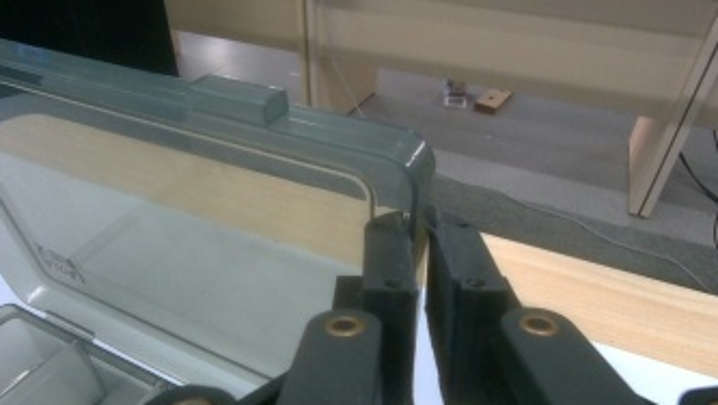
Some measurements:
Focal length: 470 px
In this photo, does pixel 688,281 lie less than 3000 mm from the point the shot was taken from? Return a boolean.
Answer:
true
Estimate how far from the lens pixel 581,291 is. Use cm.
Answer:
31.9 cm
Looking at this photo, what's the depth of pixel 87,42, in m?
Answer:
1.192 m
